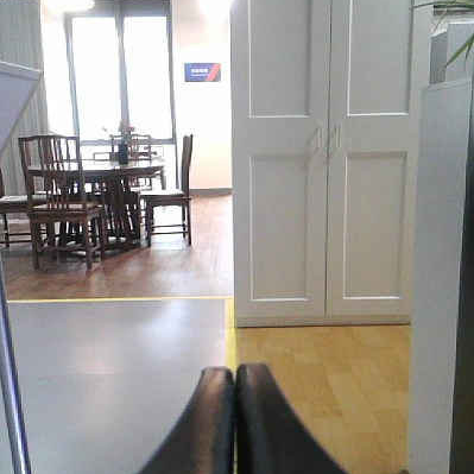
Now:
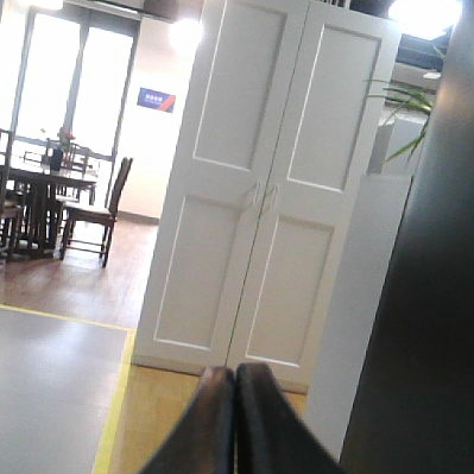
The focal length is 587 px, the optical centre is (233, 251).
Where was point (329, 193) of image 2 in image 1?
[393, 118]
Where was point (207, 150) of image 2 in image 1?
[262, 107]
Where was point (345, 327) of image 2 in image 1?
[434, 245]
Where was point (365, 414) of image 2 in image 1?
[470, 321]
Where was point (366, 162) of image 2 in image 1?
[426, 76]
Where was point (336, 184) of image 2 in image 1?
[399, 108]
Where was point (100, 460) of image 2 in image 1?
hidden
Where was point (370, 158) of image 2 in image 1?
[429, 72]
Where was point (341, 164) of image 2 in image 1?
[400, 87]
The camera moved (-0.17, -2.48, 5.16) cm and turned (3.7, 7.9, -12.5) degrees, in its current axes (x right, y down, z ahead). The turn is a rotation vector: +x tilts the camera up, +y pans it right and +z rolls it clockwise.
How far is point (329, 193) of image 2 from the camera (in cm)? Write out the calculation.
In image 1: (393, 118)
Lens distortion: small
With the camera's turn undone = (393, 118) rotated by (-3.7, -7.9, 12.5) degrees = (328, 188)
Shift in y = 188 − 193 = -5 px, too small to triangulate
Depth ≈ 293.6 cm
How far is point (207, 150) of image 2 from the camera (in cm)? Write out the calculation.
In image 1: (262, 107)
Lens distortion: small
With the camera's turn undone = (262, 107) rotated by (-3.7, -7.9, 12.5) degrees = (208, 147)
Shift in y = 147 − 150 = -3 px, too small to triangulate
Depth ≈ 284.7 cm
